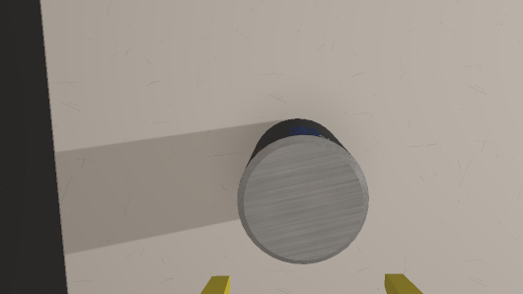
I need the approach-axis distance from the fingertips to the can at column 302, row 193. 3.3 in
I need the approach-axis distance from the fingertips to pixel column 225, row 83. 7.7 in
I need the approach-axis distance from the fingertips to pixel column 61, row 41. 7.8 in
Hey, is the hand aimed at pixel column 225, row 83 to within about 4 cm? no
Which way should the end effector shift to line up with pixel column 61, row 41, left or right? left
